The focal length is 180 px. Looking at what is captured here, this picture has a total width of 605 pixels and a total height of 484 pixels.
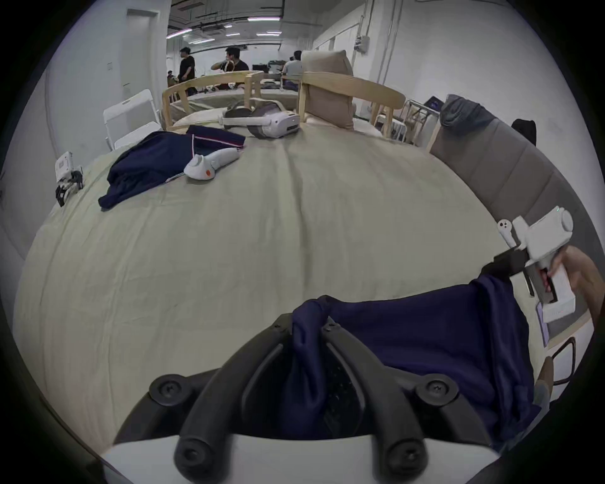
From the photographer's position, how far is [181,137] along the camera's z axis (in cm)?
30.5

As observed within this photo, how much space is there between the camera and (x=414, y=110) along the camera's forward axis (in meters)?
1.702

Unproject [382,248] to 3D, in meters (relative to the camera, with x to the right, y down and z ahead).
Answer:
(0.121, 0.009, 0.254)

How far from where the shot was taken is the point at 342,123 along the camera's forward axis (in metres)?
0.726

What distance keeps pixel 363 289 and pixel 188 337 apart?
209mm

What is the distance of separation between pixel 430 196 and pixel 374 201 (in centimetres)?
22.2

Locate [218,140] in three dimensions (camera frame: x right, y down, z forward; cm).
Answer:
(-21.1, -25.7, 37.1)

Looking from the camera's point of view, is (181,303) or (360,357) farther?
(181,303)

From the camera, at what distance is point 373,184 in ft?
1.218

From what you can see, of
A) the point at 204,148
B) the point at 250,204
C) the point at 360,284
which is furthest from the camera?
the point at 204,148

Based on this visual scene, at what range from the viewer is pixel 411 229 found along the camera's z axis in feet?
0.965

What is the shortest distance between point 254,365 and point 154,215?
1.024 ft

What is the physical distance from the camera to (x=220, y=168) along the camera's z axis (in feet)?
1.129

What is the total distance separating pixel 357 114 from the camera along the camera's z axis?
2887 mm

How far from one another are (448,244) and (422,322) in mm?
240

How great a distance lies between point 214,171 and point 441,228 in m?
0.502

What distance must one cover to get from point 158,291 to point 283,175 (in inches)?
11.63

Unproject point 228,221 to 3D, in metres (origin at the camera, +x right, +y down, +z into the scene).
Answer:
(-0.109, -0.031, 0.250)

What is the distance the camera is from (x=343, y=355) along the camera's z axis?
0.069 meters

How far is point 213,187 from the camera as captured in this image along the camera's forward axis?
299 mm

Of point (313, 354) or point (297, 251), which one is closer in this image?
point (313, 354)

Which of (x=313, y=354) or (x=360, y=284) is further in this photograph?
(x=360, y=284)

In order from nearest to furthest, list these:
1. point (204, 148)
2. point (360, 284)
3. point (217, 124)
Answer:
point (360, 284) < point (204, 148) < point (217, 124)
